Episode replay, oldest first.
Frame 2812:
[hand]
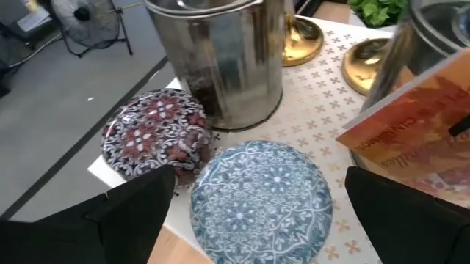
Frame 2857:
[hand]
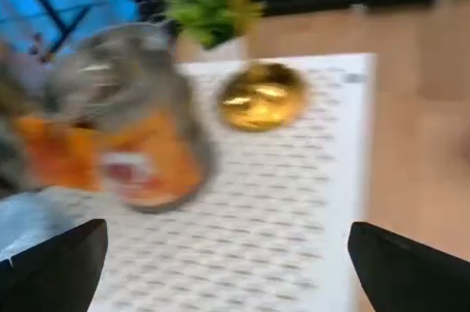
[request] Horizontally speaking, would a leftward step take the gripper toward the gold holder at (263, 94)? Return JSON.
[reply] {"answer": false}
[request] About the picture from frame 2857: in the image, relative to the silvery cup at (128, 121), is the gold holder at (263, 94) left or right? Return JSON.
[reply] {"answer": "right"}
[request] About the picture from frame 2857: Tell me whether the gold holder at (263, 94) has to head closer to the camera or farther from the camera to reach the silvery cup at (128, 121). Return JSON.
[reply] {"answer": "closer"}
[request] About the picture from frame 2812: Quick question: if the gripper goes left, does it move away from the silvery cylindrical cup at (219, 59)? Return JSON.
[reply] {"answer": false}
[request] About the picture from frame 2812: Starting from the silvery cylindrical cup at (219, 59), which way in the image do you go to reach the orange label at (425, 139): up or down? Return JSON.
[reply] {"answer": "down"}
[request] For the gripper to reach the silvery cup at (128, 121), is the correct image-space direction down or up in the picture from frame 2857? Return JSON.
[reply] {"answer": "up"}
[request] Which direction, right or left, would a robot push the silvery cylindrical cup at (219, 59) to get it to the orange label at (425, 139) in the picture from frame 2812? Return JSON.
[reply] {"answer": "right"}
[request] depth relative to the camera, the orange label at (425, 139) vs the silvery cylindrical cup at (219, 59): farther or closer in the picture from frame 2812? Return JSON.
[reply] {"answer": "closer"}
